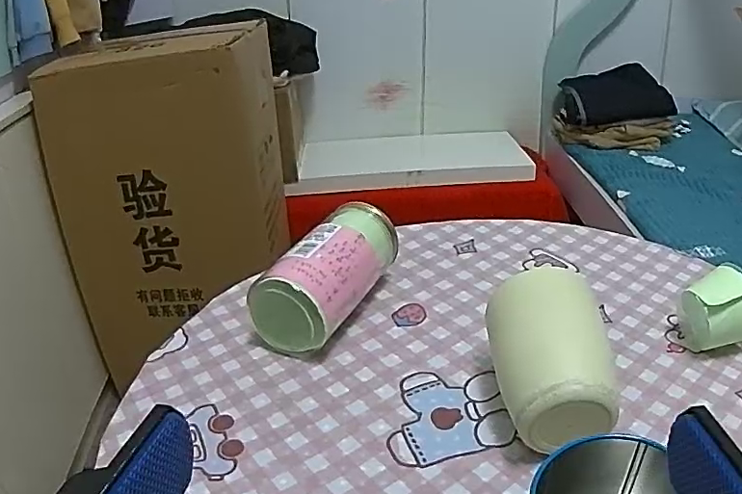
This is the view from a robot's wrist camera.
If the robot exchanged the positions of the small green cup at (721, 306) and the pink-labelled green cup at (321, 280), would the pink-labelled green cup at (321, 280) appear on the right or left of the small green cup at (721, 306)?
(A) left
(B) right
(B)
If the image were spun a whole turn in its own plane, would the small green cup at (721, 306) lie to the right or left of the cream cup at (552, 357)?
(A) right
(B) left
(A)
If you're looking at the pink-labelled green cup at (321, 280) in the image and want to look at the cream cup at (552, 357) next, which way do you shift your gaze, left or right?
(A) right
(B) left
(A)
